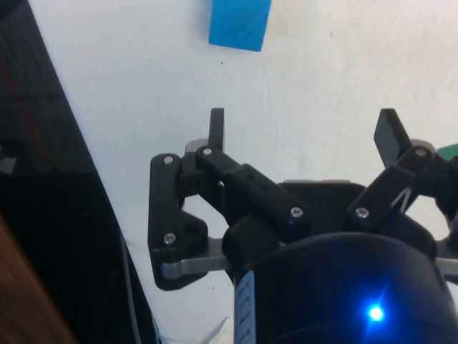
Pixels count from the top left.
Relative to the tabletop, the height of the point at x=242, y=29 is 50 mm.
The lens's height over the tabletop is 420 mm.
